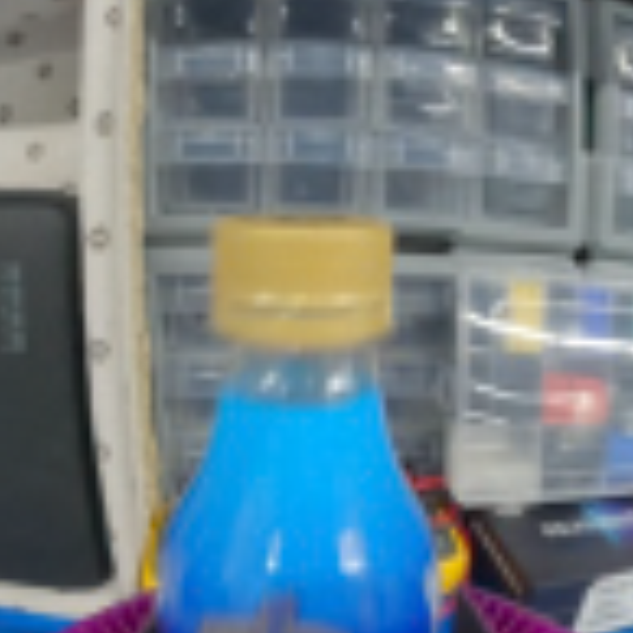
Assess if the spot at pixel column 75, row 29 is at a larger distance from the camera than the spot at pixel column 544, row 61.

no

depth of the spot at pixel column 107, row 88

approximately 0.218 m

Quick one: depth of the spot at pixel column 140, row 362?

approximately 0.293 m

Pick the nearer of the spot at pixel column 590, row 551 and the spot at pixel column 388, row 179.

the spot at pixel column 590, row 551

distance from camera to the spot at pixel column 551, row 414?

approximately 0.308 m

